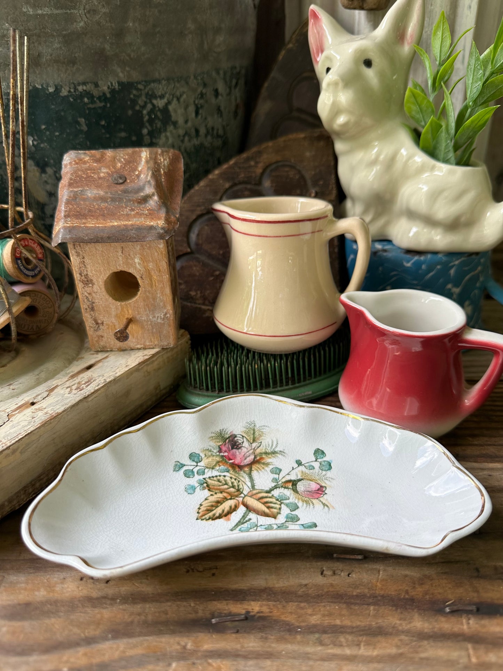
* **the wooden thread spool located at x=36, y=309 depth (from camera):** 438 mm.
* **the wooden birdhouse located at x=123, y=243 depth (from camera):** 407 mm.
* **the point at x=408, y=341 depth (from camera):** 374 mm.
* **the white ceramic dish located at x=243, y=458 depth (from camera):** 390 mm.
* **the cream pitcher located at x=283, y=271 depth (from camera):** 419 mm.
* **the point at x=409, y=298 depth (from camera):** 411 mm.
